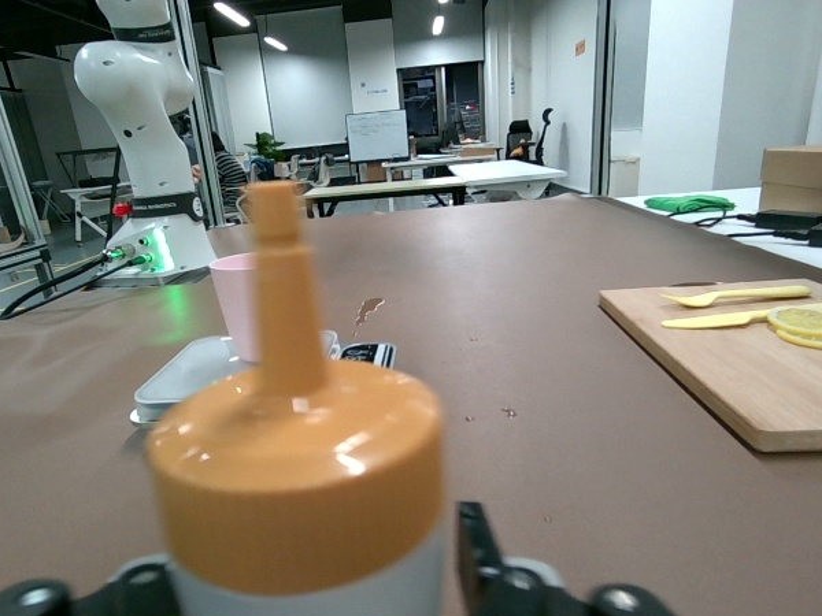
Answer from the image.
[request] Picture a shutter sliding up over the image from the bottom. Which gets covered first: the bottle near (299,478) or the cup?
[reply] the bottle
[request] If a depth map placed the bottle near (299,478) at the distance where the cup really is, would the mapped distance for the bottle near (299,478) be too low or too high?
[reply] too high
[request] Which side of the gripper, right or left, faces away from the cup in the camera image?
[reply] right
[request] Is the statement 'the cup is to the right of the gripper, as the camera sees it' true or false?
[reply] false
